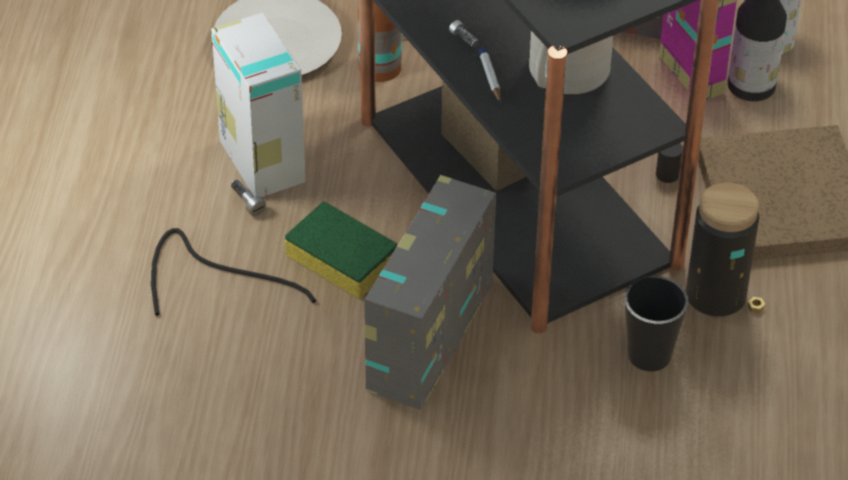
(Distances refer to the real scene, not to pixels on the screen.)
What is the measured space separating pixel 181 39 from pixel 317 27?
0.168 m

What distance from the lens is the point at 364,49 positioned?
9.238ft

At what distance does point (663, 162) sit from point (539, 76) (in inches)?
11.72

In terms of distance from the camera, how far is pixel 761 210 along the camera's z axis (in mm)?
2787

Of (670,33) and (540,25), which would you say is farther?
(670,33)

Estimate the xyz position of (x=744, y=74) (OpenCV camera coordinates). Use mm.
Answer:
(383, -198, 2915)

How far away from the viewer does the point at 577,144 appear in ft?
8.498

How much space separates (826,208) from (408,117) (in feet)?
1.655

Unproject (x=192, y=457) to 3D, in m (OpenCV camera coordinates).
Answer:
(-0.244, 0.229, 2.568)

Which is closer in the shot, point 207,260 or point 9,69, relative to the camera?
point 207,260

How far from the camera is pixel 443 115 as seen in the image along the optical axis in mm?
2859

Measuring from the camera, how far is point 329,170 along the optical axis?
2.856 m

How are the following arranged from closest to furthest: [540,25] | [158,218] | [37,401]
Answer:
1. [540,25]
2. [37,401]
3. [158,218]

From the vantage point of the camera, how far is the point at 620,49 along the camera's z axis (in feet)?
9.850

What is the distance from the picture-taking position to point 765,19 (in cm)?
285.3

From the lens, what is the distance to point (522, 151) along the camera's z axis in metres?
2.582

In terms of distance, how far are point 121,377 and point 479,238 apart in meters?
0.416
